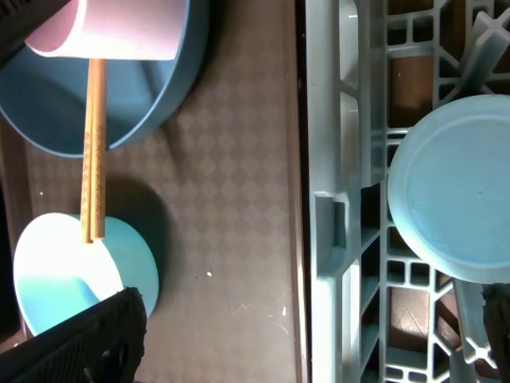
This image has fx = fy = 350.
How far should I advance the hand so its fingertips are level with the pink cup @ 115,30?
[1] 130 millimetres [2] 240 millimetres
1
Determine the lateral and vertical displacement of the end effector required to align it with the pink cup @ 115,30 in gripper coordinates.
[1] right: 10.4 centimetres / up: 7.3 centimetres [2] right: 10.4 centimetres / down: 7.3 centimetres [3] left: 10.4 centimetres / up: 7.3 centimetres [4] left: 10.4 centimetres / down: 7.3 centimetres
3
